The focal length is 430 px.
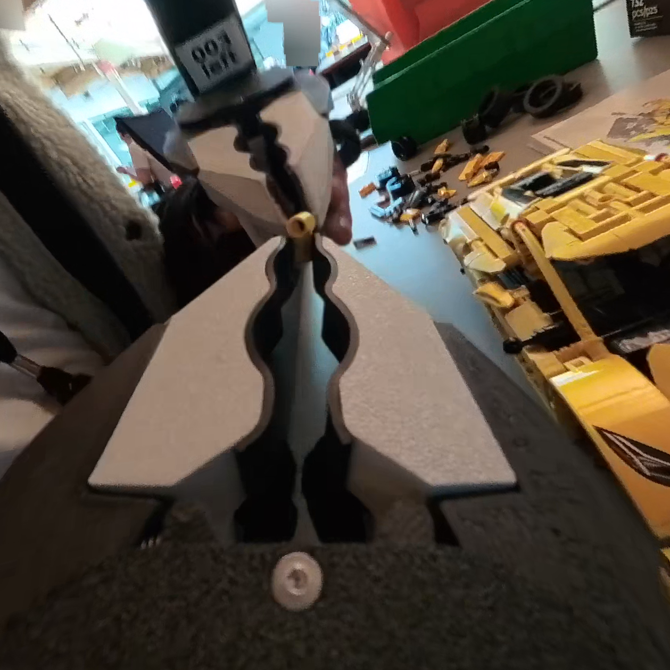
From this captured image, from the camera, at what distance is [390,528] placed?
62 millimetres

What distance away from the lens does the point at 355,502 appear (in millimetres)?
219

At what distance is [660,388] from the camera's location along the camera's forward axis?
0.478 feet

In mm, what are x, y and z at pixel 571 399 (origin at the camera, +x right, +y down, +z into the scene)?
(77, 20, 151)

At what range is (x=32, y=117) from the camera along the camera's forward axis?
213mm

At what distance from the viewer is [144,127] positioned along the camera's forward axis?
111.5cm

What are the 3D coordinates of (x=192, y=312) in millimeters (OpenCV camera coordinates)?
(-33, -6, 96)

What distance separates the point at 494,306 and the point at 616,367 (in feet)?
0.246

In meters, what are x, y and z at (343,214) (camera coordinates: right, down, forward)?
(0.004, -0.071, 0.242)

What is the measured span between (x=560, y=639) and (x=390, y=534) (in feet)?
0.066

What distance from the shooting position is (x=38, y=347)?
245 millimetres

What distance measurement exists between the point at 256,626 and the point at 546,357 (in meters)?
0.156

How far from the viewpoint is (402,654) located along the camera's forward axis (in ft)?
0.160

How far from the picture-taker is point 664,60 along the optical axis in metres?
0.420

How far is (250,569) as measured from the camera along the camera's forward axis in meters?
0.054
